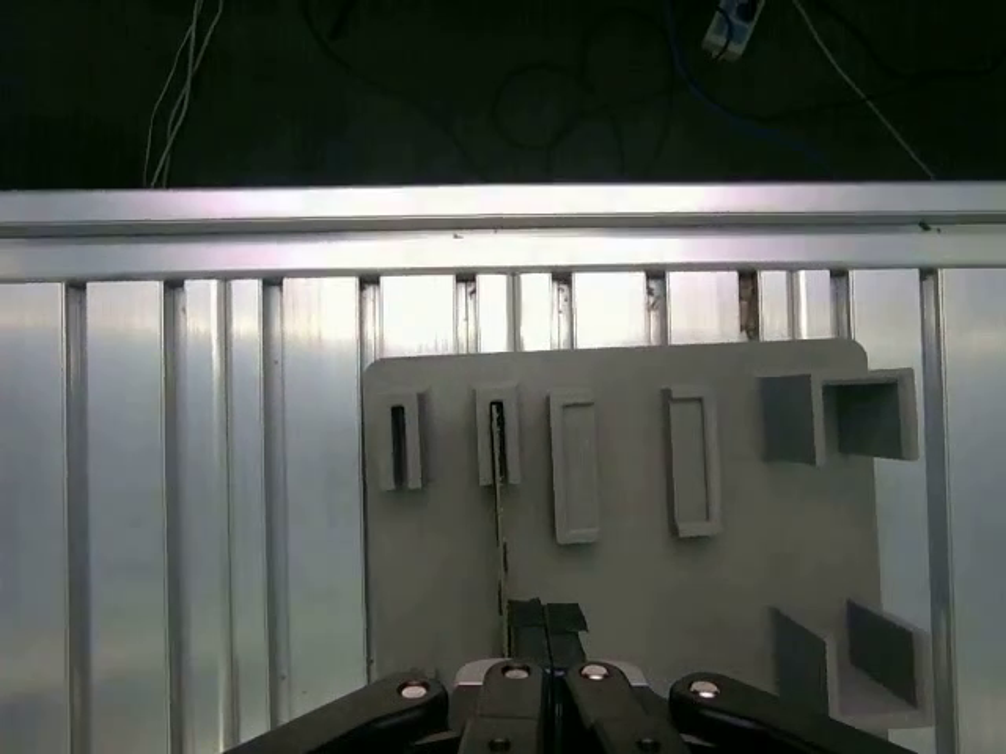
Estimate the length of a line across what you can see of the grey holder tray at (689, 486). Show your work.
True span ≈ 20.9 cm
Edges: (366, 548), (875, 533)
Span in the image = √((875 - 366)² + (548 - 533)²) = 509 px
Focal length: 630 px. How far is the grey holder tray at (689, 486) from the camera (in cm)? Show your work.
Depth = focal length · true span / span in the image = 630 · 20.9 / 509 = 25.9 cm
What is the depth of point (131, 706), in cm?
25.0
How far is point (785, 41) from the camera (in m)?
1.12
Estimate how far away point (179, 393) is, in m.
0.26
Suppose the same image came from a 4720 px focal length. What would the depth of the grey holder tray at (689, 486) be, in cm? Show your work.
Depth = focal length · true span / span in the image = 4720 · 20.9 / 509 = 193.8 cm
